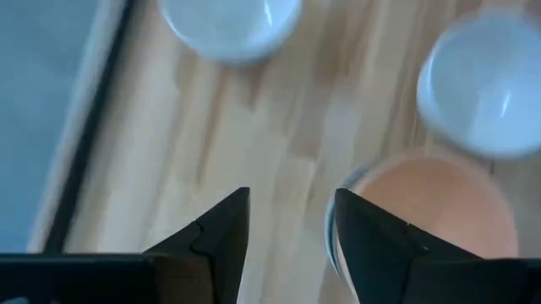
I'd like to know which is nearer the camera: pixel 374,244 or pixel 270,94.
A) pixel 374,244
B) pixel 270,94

A) pixel 374,244

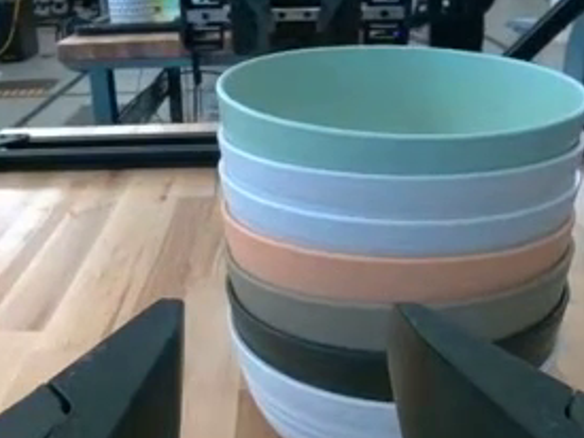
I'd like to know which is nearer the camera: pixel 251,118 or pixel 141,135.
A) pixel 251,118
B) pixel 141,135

A) pixel 251,118

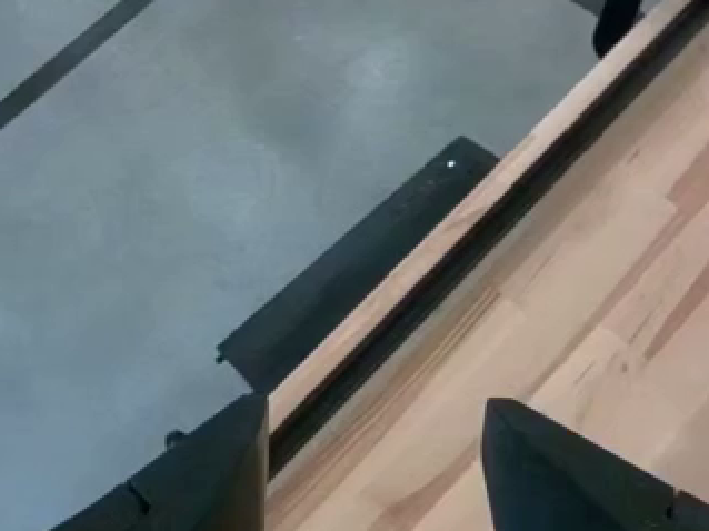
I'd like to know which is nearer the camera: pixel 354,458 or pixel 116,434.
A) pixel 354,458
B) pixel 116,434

A) pixel 354,458

